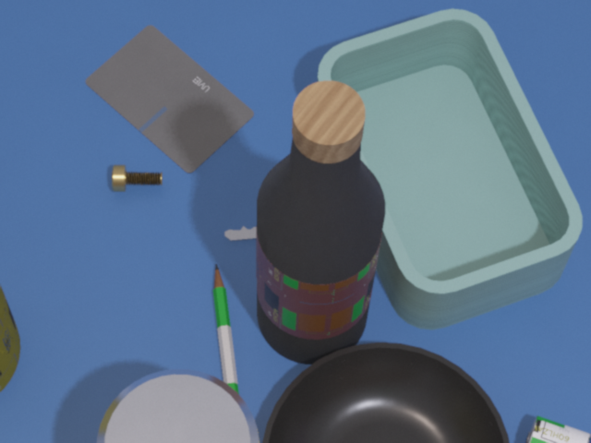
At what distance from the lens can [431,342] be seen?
34.37 inches

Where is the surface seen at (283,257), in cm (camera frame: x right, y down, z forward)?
(-0.5, 1.7, 74.6)

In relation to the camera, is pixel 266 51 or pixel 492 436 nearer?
pixel 492 436

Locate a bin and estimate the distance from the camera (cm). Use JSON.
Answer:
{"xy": [456, 170], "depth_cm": 91.2}

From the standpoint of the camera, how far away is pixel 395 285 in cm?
85.5

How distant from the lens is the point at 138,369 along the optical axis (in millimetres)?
863

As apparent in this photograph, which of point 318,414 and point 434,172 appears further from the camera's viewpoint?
point 434,172

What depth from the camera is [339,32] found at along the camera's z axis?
0.950m

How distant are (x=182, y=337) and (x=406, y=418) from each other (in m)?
0.128

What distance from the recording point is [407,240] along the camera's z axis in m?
0.894

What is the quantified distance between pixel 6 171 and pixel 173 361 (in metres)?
0.148

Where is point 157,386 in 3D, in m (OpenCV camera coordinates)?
(-0.063, 0.076, 0.745)

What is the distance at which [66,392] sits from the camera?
85.7 cm

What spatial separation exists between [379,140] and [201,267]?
125 mm

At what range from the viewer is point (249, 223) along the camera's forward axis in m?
0.899

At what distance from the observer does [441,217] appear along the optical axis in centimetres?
90.0

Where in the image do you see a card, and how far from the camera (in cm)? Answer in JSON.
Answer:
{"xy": [170, 99], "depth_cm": 92.9}

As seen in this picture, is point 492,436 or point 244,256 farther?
point 244,256
